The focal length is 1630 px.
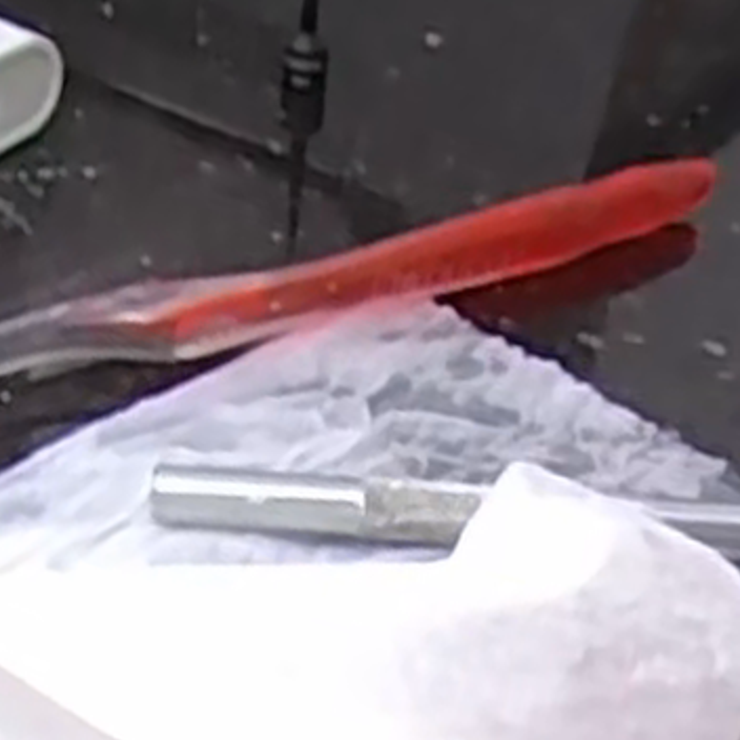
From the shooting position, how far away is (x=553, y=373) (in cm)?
25.7

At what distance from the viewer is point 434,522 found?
0.727 ft

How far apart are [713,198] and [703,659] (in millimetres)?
155

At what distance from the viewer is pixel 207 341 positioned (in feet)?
0.83

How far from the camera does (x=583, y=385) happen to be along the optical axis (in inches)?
10.10

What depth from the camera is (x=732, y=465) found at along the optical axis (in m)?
0.25

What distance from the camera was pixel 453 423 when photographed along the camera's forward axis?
9.77 inches

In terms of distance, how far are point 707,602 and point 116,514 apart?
8.5cm

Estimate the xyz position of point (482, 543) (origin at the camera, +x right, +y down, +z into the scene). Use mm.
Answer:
(13, 20, 191)

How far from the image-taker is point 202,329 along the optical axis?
0.832 ft

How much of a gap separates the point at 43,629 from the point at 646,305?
0.474 ft

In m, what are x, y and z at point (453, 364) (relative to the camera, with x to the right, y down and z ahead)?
(0.013, -0.001, 0.261)

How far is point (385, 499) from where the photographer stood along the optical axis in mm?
221

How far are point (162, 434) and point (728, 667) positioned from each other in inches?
3.73

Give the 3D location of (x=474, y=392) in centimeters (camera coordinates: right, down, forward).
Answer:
(1.6, 0.4, 25.6)

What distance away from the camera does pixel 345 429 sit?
24.5 cm
